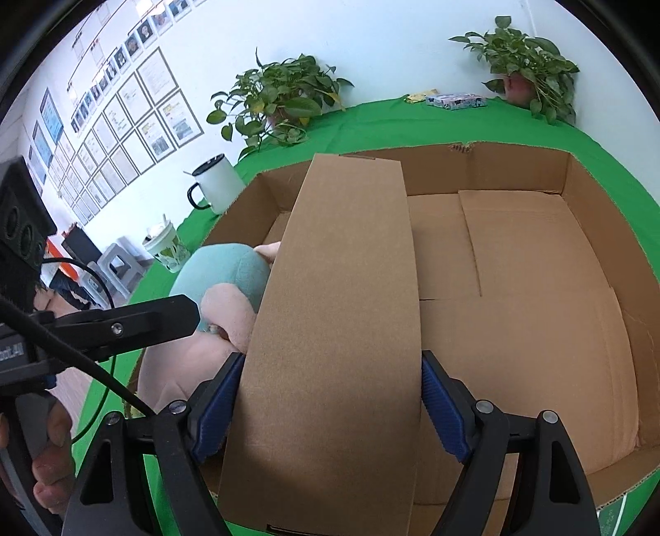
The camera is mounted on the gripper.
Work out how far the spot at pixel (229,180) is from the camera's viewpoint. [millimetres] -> Approximately 448 mm.
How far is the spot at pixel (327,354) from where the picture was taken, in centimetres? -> Approximately 10.2 cm.
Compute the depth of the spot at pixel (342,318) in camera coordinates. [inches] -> Approximately 4.4 in.
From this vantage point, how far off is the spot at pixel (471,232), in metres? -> Approximately 0.241 m.
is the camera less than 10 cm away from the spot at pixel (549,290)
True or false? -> False.
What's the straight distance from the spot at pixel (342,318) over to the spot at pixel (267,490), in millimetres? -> Approximately 81 mm.
